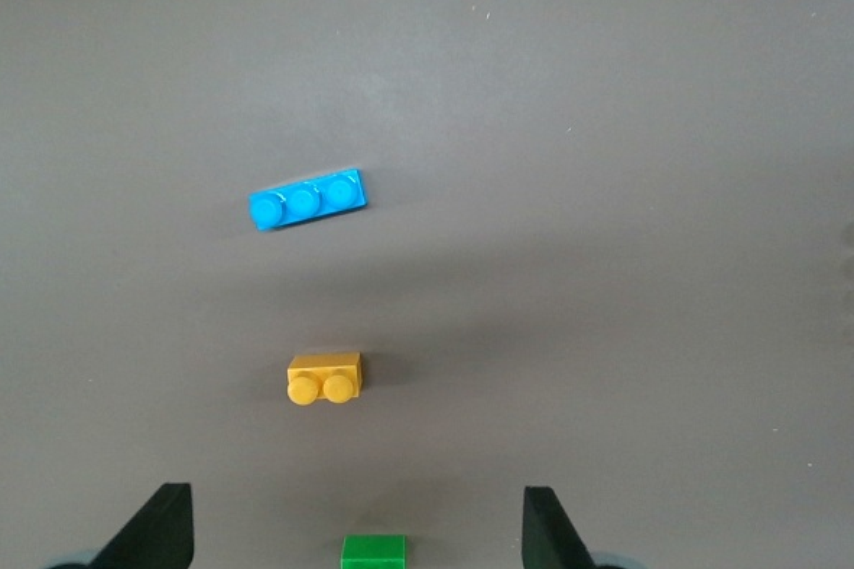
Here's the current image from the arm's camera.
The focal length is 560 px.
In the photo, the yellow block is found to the left of the gripper.
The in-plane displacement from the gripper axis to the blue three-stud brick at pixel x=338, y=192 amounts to 0.037 meters left and 0.112 meters up.
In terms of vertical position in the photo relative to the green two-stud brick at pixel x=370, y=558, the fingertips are further up.
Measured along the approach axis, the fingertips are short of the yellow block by 0.329 meters.
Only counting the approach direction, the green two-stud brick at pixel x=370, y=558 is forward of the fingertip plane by 0.366 meters.
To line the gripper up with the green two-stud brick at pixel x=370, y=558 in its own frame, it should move 0.015 meters left and 0.239 meters down.
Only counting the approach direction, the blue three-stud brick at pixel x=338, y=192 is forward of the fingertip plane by 0.303 meters.
